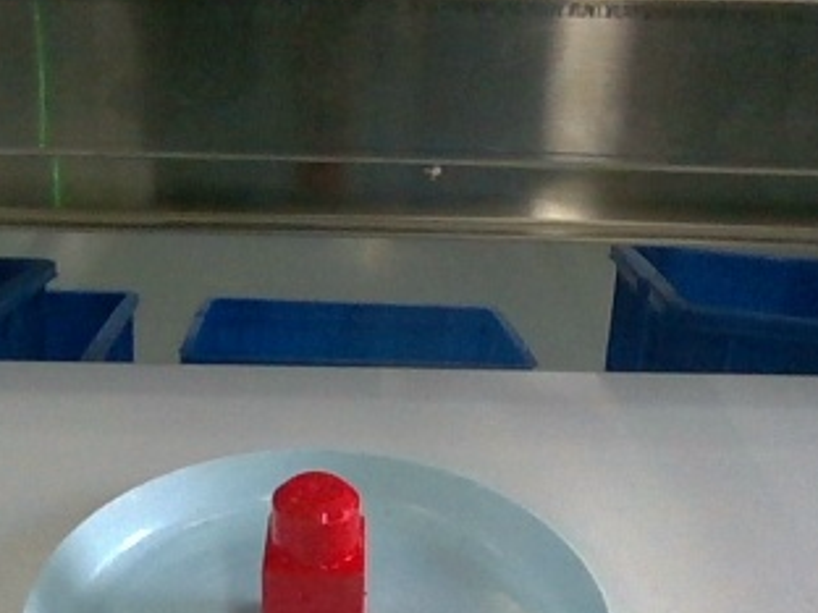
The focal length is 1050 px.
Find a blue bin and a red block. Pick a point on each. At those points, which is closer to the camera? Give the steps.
Blue bin: pixel (473, 344), depth ≈ 131.6 cm
Red block: pixel (315, 540), depth ≈ 31.4 cm
Compare the depths: 31.4 < 131.6
Answer: red block
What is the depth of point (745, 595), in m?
0.378
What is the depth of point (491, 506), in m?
0.388
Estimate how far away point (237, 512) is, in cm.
39.8
